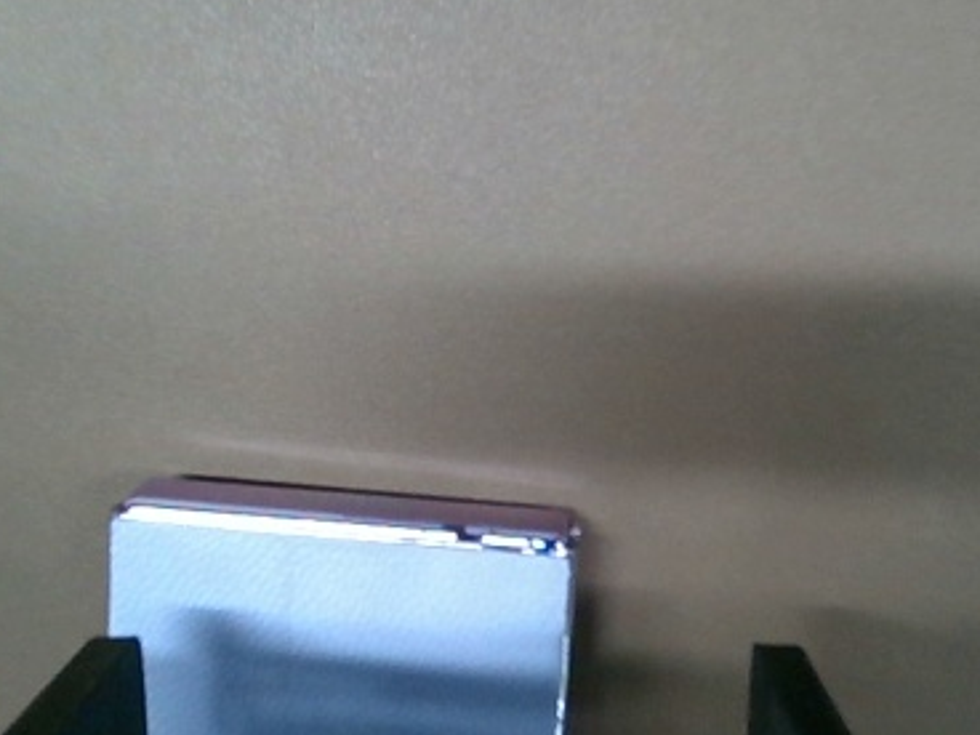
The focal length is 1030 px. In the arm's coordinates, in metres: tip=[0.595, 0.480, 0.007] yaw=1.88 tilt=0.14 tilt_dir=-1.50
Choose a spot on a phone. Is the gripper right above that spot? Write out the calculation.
Phone: pixel (347, 704)
Spot straight below the gripper: (458, 669)
Offset right in the image ~ -0.016 m
Offset up in the image ~ -0.004 m
Image right, in the arm's axes = (cos(yaw), sin(yaw)) = (cos(1.88), sin(1.88)) = (-0.304, 0.953)
Image up, in the arm's axes = (-sin(yaw), cos(yaw)) = (-0.953, -0.304)
Move = offset right * image right + offset up * image up = -0.016 * (-0.304, 0.953) + (-0.004) * (-0.953, -0.304) = (0.009, -0.014) m
New position = tip + move = (0.595, 0.480) + (0.009, -0.014) = (0.604, 0.466) m
Distance to move = sqrt(0.009**2 + (-0.014)**2) = 0.017 m
Lined up (within 0.02 m)? 0.017 < 0.02, so yes
